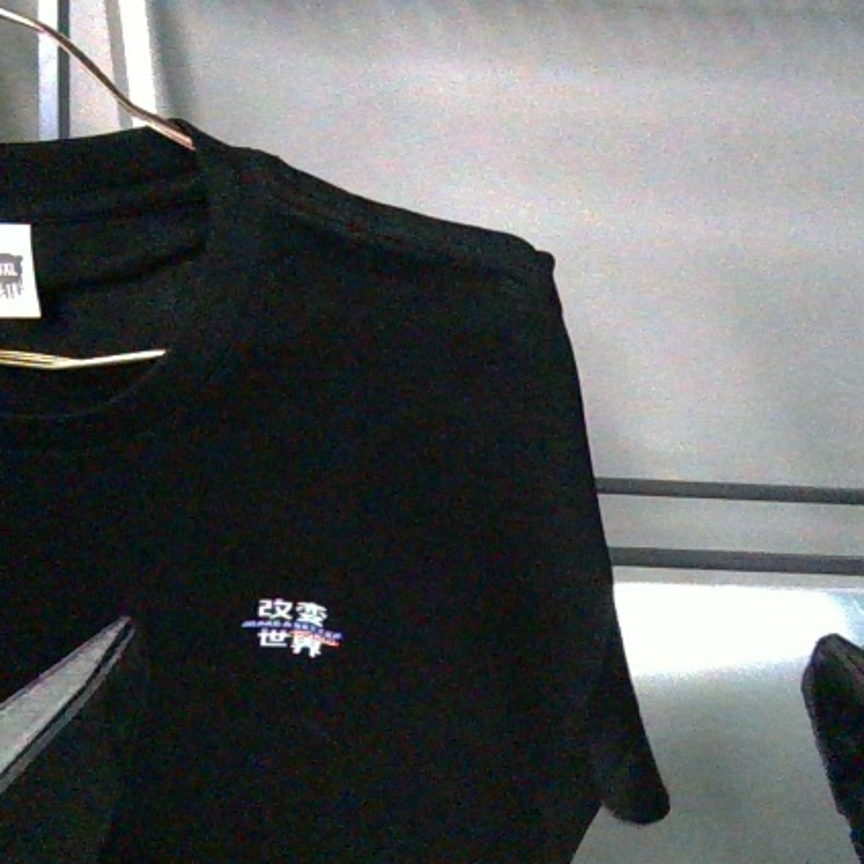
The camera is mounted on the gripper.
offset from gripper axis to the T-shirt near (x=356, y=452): Left 1 inch; down 3 inches
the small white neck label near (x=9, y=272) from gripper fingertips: 10 inches
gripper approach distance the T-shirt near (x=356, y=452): 8 inches
